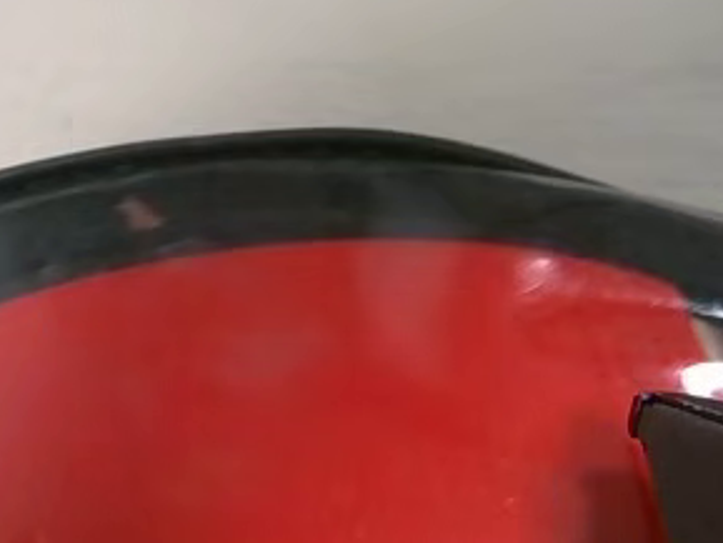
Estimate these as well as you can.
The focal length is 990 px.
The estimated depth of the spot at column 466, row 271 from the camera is 5 inches.
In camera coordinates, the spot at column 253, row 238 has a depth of 6 inches.
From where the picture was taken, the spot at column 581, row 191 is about 6 inches away.
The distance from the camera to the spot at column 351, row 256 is 5 inches.
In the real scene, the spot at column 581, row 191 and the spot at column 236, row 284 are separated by 2 inches, point to point.
